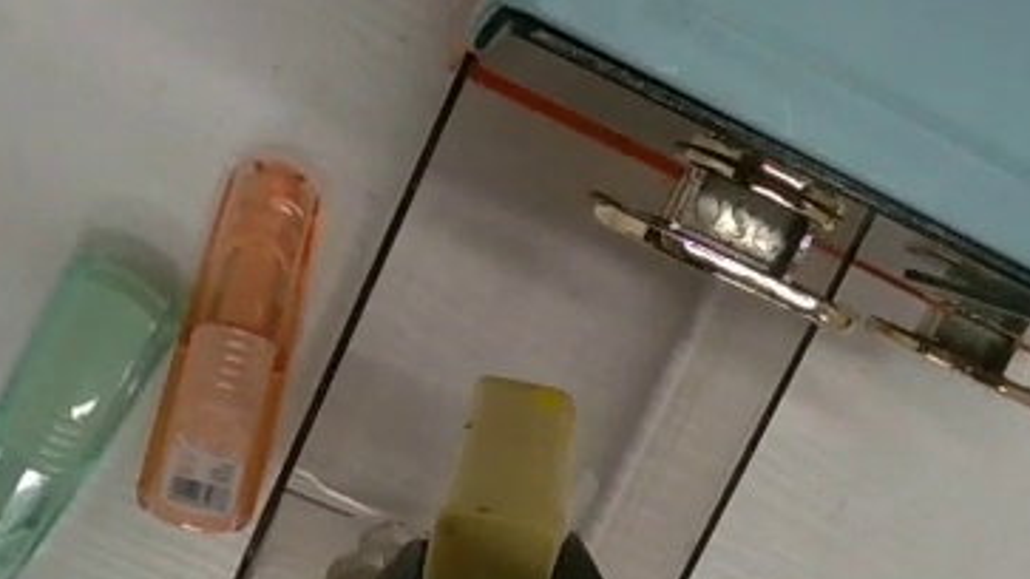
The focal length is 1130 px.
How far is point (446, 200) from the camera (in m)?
0.258
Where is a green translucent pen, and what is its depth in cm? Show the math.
Position in the image: (106, 333)
Edge pixels: (4, 392), (104, 446)
Size in pixels = √((104 − 4)² + (446 − 392)²) = 114 px
Physical size ≈ 2.4 cm
Distance = focal length × physical size ÷ size in pixels = 1130 × 2.4 ÷ 114 = 23.8 cm
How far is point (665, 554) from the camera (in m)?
0.286
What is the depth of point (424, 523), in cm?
27.7
